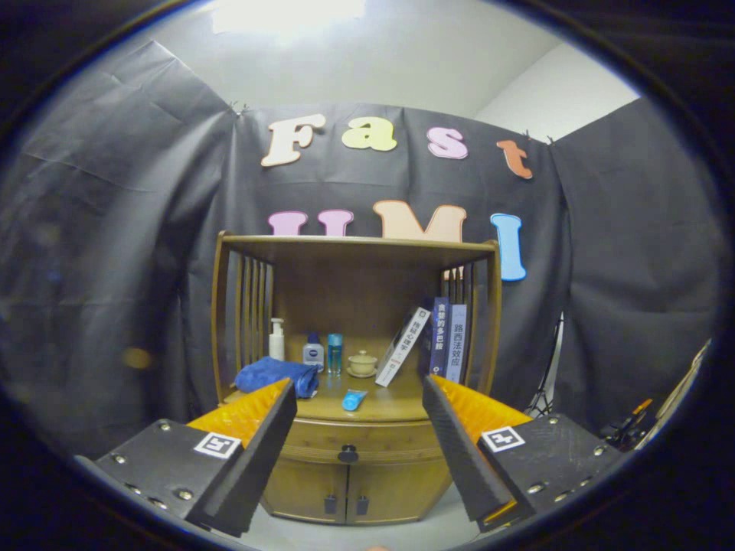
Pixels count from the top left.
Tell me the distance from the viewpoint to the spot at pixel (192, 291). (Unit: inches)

28.6

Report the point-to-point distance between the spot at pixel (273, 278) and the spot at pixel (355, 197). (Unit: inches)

17.4

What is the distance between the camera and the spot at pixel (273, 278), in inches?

29.7

